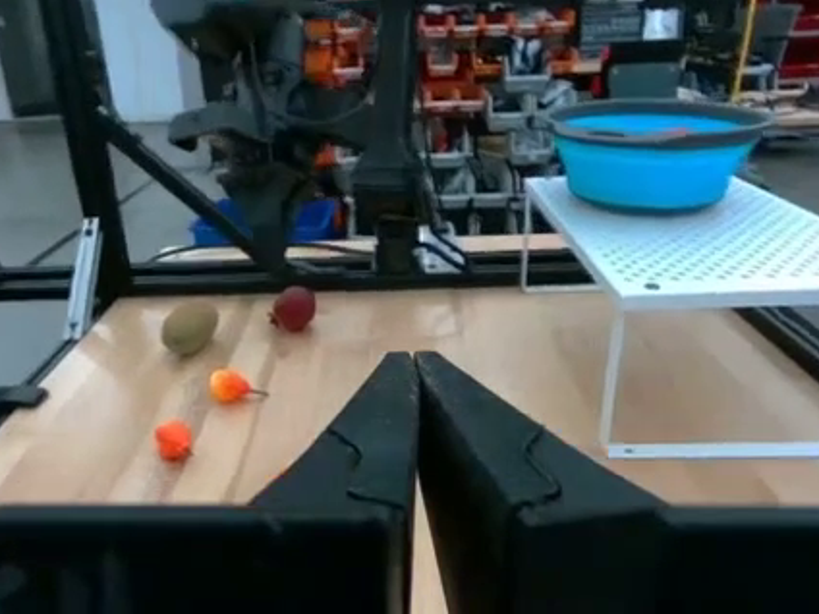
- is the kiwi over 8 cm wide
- Nope.
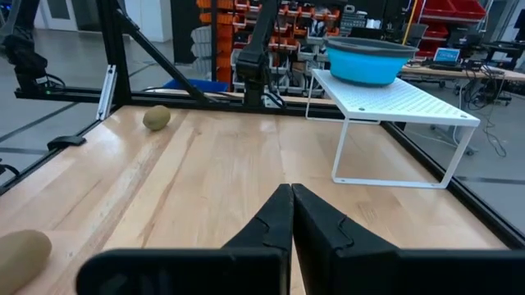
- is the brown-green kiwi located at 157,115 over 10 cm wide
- Nope.
